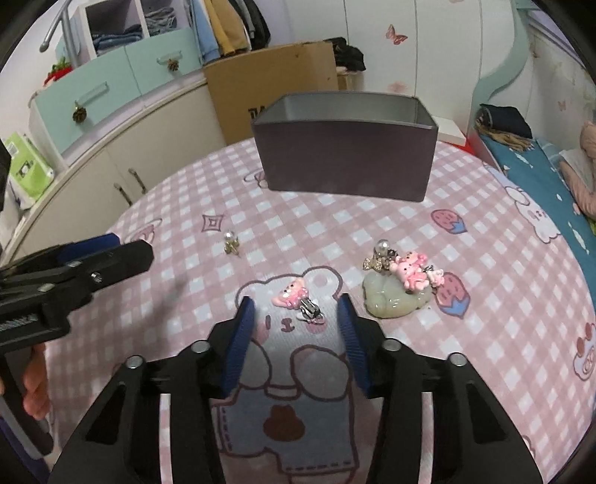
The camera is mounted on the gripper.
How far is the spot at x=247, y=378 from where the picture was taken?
About 4.4 inches.

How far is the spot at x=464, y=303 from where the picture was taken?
About 4.4 inches.

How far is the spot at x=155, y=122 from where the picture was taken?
About 23.5 inches.

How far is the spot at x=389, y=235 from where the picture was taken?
About 6.2 inches.

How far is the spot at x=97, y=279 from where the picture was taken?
About 3.1 inches.

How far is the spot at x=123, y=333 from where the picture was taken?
About 5.4 inches.

